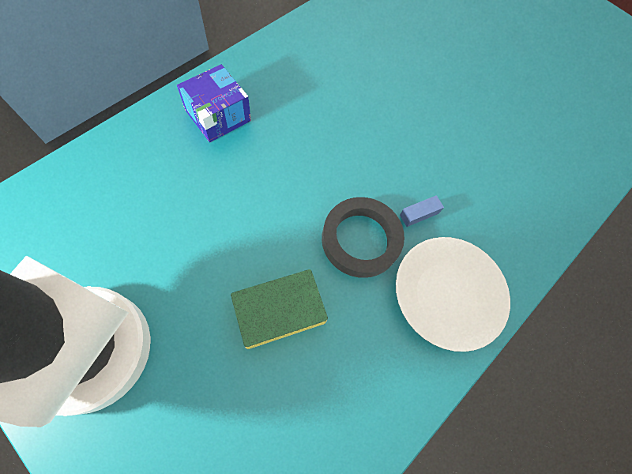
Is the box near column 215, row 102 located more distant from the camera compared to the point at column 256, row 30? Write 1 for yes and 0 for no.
0
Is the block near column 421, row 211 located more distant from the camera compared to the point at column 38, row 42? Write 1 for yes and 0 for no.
0
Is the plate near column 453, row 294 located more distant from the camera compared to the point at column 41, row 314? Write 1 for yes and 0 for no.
1
